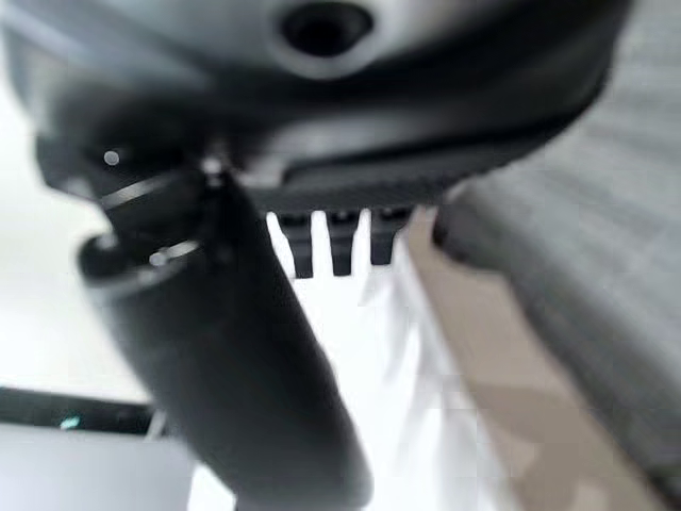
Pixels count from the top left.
1. depth from camera for the point at (271, 447)
77 mm
2. depth from camera for the point at (343, 404)
95 mm
3. depth from camera for the point at (329, 217)
152 mm
4. depth from camera for the point at (380, 254)
184 mm
5. depth from camera for the point at (308, 433)
80 mm
6. depth from camera for the point at (186, 44)
50 mm
7. How far does the point at (382, 217) lie from the point of view of this shot?
153 mm
